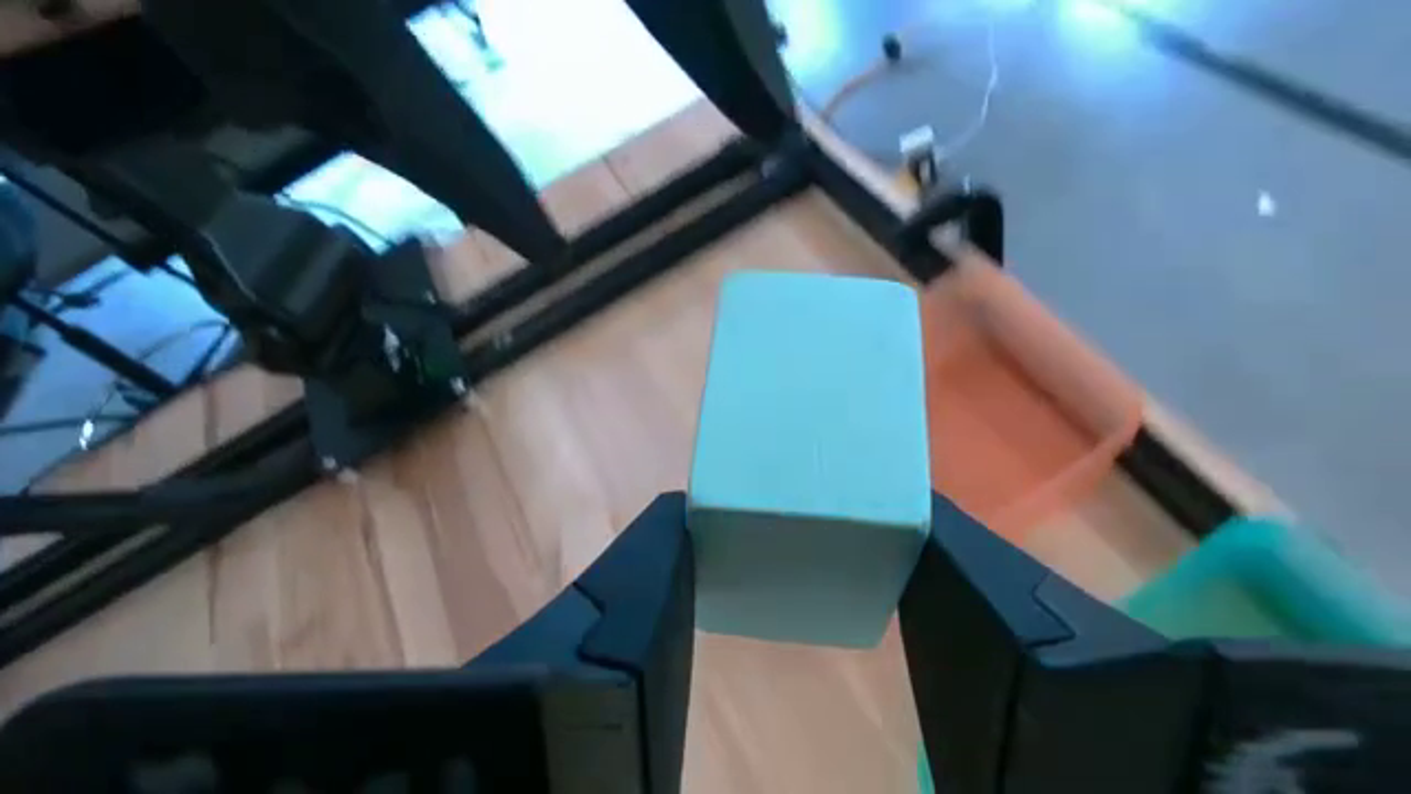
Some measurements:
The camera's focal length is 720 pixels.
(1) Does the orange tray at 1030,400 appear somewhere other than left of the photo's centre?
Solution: yes
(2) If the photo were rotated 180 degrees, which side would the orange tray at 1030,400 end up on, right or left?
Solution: left
